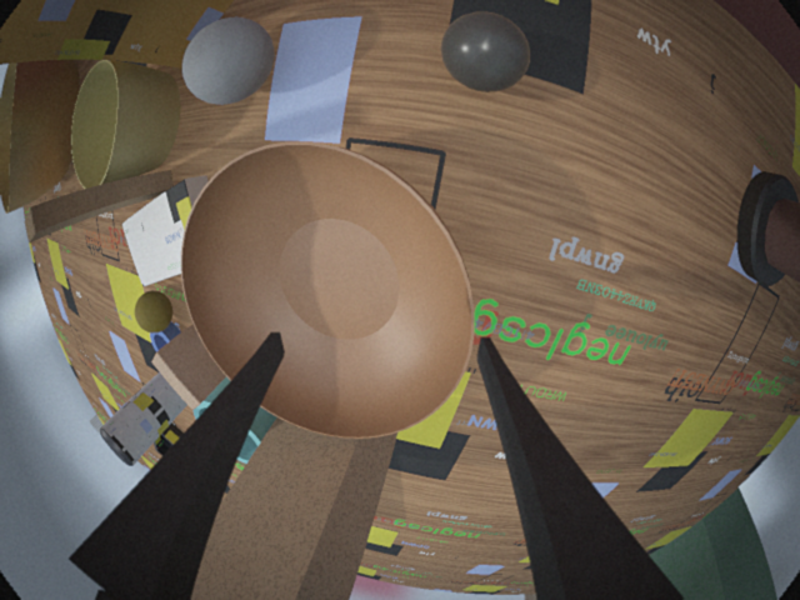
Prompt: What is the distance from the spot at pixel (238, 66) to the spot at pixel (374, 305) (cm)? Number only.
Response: 16.6

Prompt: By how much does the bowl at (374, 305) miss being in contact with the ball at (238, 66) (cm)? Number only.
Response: 4.7

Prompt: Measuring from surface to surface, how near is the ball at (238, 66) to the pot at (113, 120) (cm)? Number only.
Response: 4.8

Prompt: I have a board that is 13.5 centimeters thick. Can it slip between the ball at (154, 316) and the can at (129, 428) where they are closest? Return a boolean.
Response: False

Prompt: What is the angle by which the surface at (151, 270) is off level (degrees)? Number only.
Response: 0

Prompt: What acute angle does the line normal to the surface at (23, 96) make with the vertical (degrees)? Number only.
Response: 89

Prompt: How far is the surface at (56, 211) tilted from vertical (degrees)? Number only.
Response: 0

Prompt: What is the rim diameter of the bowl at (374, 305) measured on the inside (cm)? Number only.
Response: 17.1

